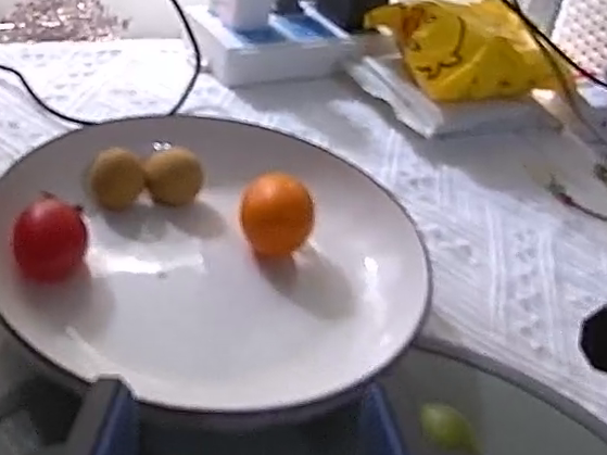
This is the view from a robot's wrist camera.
Suppose a drawer is sized exactly for the orange at (278, 213). Could the white plate at (249, 357) go in it?
No.
If someone subtracted the length of the white plate at (249, 357) from the length of the red tomato at (50, 240) and got a positive number, did they make an error?
Yes.
To push the orange at (278, 213) toward the red tomato at (50, 240), which side of the orange at (278, 213) does my hand go on, right or left, from the camera's view?
Right.
Pushing it away from the image centre, which direction does the red tomato at (50, 240) go: right or left?
Left.
